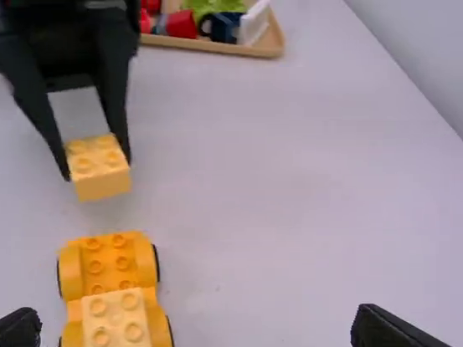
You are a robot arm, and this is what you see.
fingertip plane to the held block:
0.103 m
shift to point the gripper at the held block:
Left: 0.056 m / up: 0.011 m
